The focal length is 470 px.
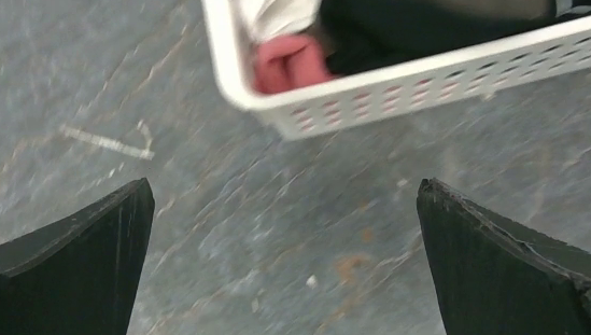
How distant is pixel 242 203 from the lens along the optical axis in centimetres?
26.9

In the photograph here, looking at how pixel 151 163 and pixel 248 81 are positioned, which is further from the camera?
pixel 151 163

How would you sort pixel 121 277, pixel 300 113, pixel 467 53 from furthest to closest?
1. pixel 300 113
2. pixel 467 53
3. pixel 121 277

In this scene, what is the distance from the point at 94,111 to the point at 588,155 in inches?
11.49

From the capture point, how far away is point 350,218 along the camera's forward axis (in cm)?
25.8

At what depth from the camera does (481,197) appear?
0.25 m

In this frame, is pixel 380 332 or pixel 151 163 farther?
pixel 151 163

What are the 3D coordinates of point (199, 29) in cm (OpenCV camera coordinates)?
(-6.3, -9.1, 29.9)

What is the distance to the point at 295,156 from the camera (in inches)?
10.65

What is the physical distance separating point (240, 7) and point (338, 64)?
0.184ft

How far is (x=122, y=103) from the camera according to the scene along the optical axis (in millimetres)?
295

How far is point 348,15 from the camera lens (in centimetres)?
17.8

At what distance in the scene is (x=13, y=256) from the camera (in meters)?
0.09

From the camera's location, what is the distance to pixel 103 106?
0.30 m

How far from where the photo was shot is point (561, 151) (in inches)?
9.84

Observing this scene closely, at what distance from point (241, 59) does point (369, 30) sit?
0.06m

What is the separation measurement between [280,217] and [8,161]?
18.4cm

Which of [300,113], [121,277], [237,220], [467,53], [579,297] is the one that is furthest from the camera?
[237,220]

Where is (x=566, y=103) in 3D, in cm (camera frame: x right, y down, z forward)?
(14.9, -3.5, 25.5)

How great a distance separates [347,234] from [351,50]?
0.11 m

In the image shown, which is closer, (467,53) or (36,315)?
(36,315)

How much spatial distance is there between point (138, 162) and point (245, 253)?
8.9 cm

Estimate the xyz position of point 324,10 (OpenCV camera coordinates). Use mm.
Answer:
(11, -62, 179)
